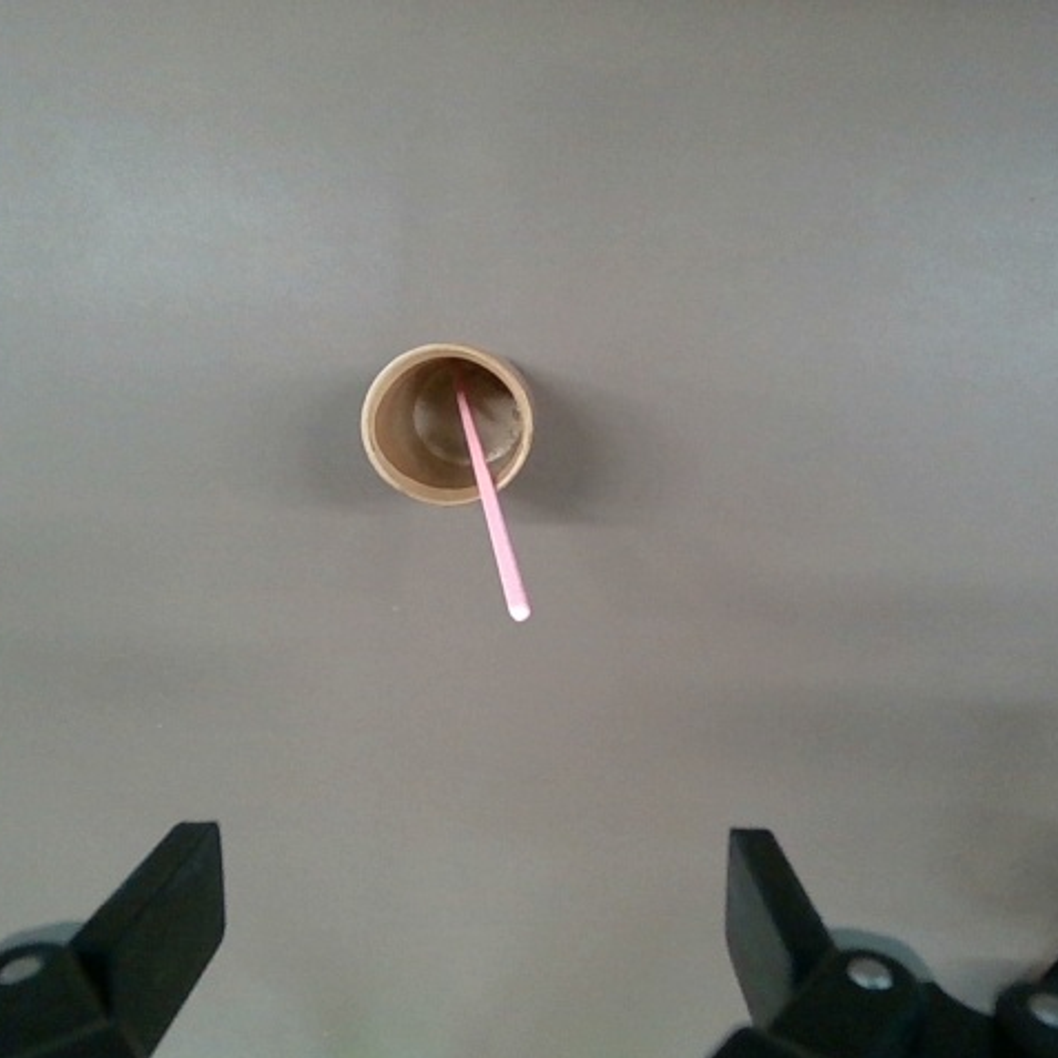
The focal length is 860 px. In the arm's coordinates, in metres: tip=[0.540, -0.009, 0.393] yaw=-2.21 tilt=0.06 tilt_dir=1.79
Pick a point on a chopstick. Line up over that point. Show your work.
Chopstick: at (493, 511)
Where the gripper would land: (526, 610)
Offset right in the image ≈ -0.017 m
Offset up in the image ≈ 0.032 m
Image right, in the arm's axes = (cos(yaw), sin(yaw)) = (cos(-2.21), sin(-2.21)) = (-0.597, -0.803)
Image up, in the arm's axes = (-sin(yaw), cos(yaw)) = (0.803, -0.597)
Move = offset right × image right + offset up × image up = -0.017 × (-0.597, -0.803) + 0.032 × (0.803, -0.597) = (0.036, -0.005) m
Goal = tip + move = (0.540, -0.009) + (0.036, -0.005) = (0.576, -0.014) m
Distance to move = √(0.036² + (-0.005)²) = 0.036 m
Lined up before the move (within 0.02 m)? 0.036 ≥ 0.02, so no
